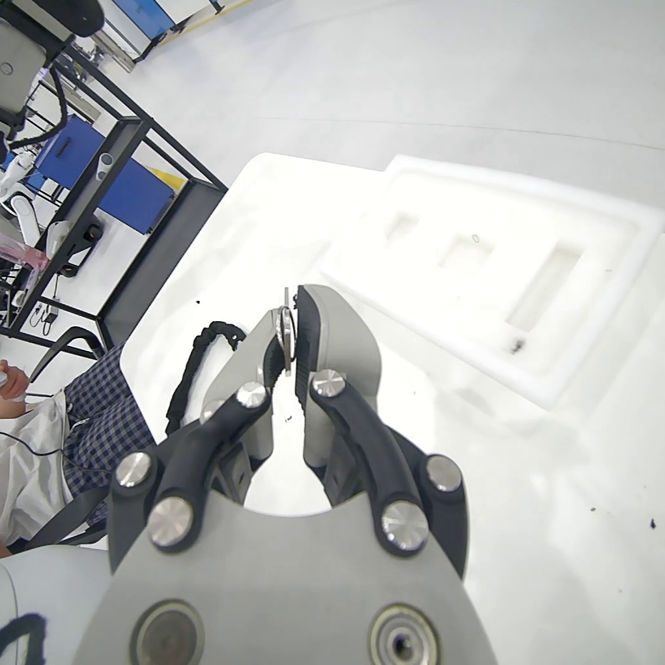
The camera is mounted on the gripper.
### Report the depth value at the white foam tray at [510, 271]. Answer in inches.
12.3 in

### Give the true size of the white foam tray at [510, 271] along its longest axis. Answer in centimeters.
30.2 cm

